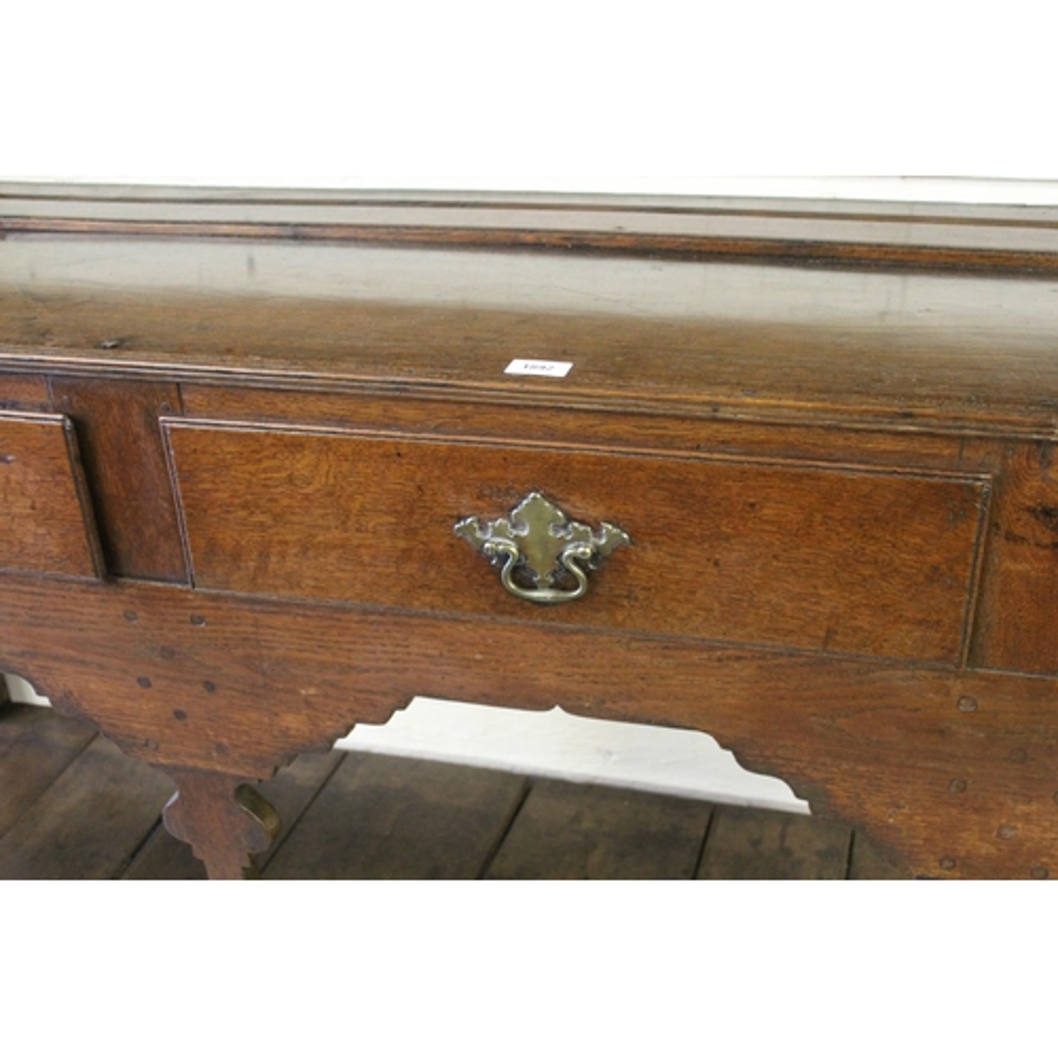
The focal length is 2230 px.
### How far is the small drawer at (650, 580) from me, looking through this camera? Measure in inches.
around 56.9 in

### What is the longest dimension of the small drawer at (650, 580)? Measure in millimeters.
around 514 mm

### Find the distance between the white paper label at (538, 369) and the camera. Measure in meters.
around 1.412 m

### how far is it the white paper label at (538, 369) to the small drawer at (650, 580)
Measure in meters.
around 0.157 m

